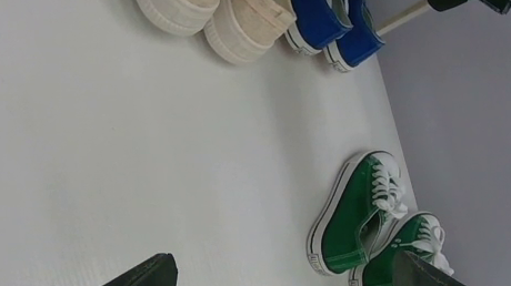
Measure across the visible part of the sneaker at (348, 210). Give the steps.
Physical size ≈ 8.8 cm
Edges: (328, 200), (384, 228)
Size in the image = √((384 - 328)² + (228 - 200)²) = 63 px
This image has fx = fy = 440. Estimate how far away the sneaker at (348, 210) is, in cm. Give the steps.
Distance = focal length · physical size / size in the image = 440 · 8.8 / 63 = 61.5 cm
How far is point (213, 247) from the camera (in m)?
0.459
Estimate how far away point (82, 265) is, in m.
0.359
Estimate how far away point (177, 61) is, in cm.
47.1
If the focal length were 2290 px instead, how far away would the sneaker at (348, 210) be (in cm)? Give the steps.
Distance = focal length · physical size / size in the image = 2290 · 8.8 / 63 = 319.9 cm
